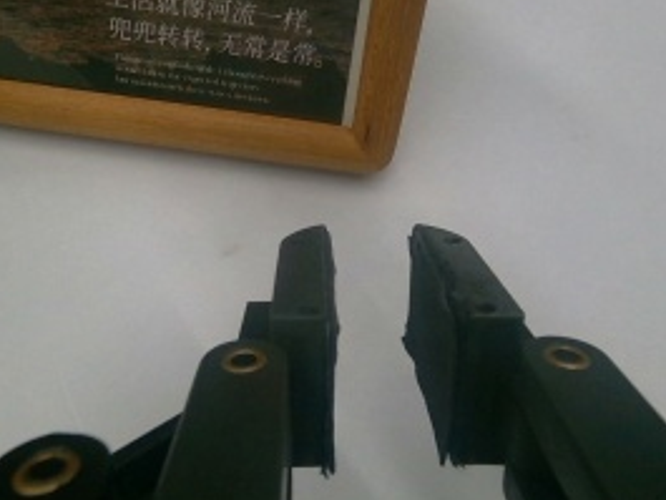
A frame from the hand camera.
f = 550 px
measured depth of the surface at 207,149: 0.161 metres
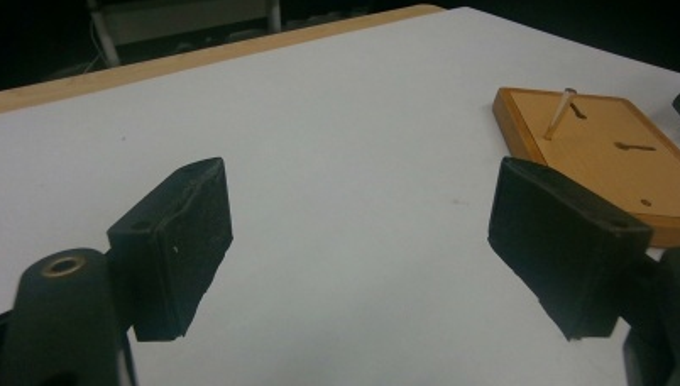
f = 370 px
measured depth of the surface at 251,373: 0.161 metres
